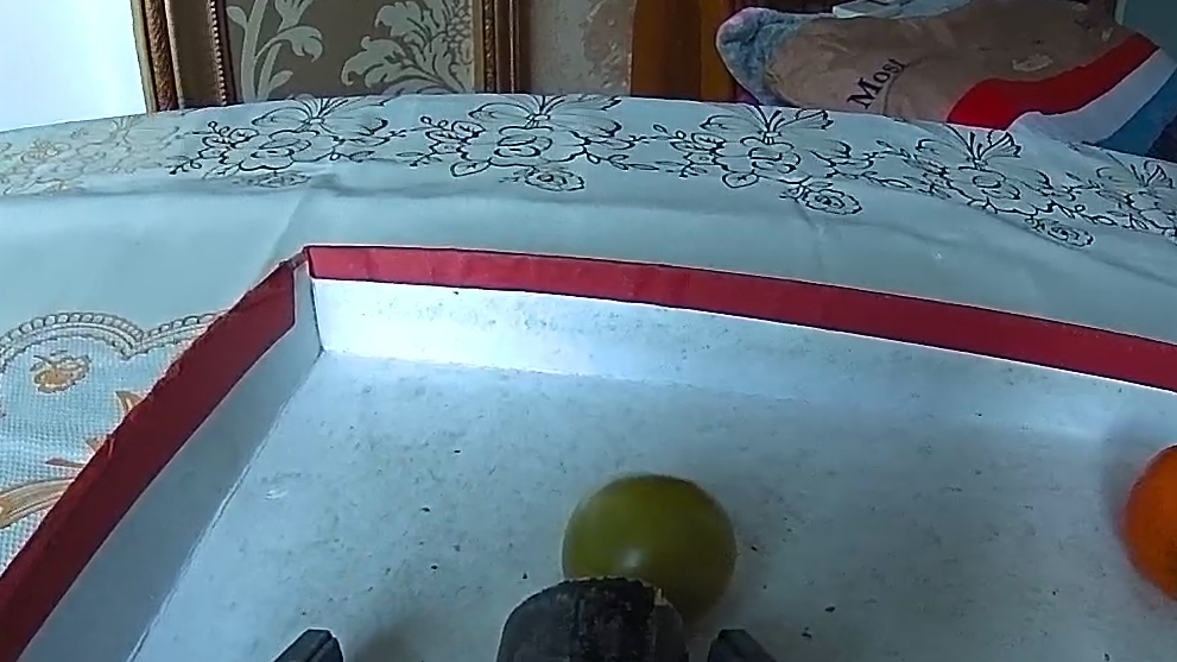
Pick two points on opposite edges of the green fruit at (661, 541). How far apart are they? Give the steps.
Real size ≈ 3.3 cm
Edge pixels: (574, 507), (734, 570)
Size in pixels = √((734 - 574)² + (570 - 507)²) = 172 px
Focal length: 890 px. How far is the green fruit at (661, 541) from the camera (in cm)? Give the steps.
Distance = focal length · real size / size in pixels = 890 · 3.3 / 172 = 17.1 cm
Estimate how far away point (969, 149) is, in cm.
43.3
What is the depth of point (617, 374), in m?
0.24
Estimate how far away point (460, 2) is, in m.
0.84
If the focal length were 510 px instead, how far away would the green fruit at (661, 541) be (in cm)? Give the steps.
Distance = focal length · real size / size in pixels = 510 · 3.3 / 172 = 9.8 cm
